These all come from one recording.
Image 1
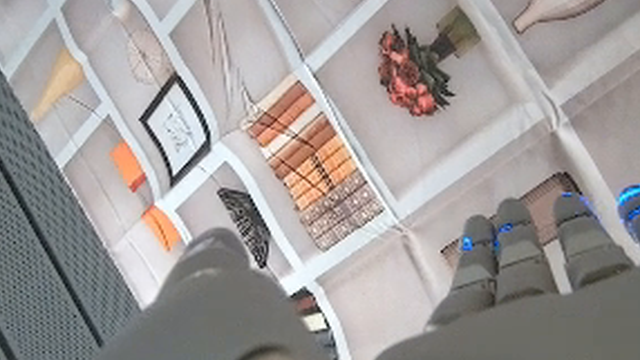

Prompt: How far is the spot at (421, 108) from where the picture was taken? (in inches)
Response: 20.8

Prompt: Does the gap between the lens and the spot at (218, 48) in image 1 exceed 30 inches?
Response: nope

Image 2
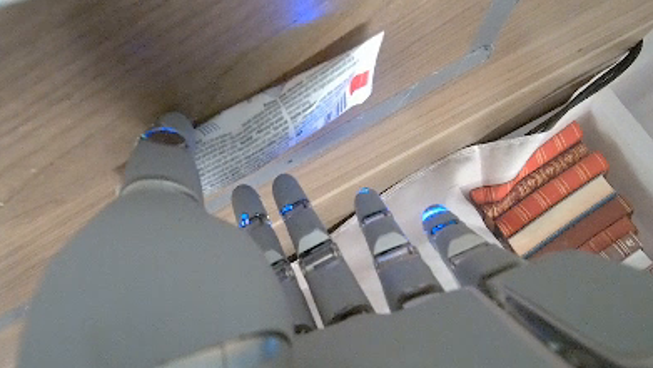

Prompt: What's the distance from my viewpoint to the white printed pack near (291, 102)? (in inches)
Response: 6.1

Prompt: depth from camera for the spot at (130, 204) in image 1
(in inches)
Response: 30.4

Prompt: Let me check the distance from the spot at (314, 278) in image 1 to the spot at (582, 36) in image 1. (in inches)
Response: 15.9

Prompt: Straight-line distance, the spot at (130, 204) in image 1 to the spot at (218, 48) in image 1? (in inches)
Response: 10.6

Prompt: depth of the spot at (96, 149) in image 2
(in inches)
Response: 5.1

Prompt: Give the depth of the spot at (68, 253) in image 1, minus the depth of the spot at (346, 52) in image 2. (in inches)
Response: 50.8

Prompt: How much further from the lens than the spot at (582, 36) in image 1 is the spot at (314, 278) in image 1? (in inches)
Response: 8.0

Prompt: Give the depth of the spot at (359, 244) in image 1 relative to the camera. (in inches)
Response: 23.8

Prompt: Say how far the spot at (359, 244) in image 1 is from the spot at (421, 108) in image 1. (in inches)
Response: 6.9

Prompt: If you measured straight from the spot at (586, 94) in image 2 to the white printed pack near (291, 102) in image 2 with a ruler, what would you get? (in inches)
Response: 13.6

